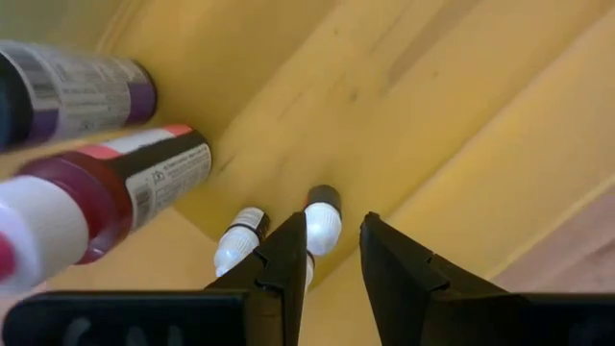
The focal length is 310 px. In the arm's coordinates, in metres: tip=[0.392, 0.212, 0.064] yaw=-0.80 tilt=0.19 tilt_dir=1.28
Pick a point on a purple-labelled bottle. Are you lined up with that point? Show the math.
Purple-labelled bottle: at (73, 91)
Where the gripper would land: (339, 205)
Gap right in the image ≈ -0.093 m
Gap up in the image ≈ 0.048 m
Image right, in the arm's axes = (cos(yaw), sin(yaw)) = (cos(-0.80), sin(-0.80)) = (0.697, -0.717)
Image up, in the arm's axes = (-sin(yaw), cos(yaw)) = (0.717, 0.697)
Move = gap right · image right + gap up · image up = -0.093 · (0.697, -0.717) + 0.048 · (0.717, 0.697) = (-0.030, 0.100) m
New position = tip + move = (0.392, 0.212) + (-0.030, 0.100) = (0.362, 0.312) m
Distance to move = √((-0.030)² + 0.100²) = 0.104 m
Lined up (within 0.02 m)? 0.104 ≥ 0.02, so no
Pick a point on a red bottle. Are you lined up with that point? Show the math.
Red bottle: at (116, 187)
Where the gripper would land: (339, 205)
Gap right in the image ≈ -0.070 m
Gap up in the image ≈ 0.017 m
Image right, in the arm's axes = (cos(yaw), sin(yaw)) = (cos(-0.80), sin(-0.80)) = (0.697, -0.717)
Image up, in the arm's axes = (-sin(yaw), cos(yaw)) = (0.717, 0.697)
Move = gap right · image right + gap up · image up = -0.070 · (0.697, -0.717) + 0.017 · (0.717, 0.697) = (-0.037, 0.062) m
New position = tip + move = (0.392, 0.212) + (-0.037, 0.062) = (0.355, 0.274) m
Distance to move = √((-0.037)² + 0.062²) = 0.072 m
Lined up (within 0.02 m)? 0.072 ≥ 0.02, so no
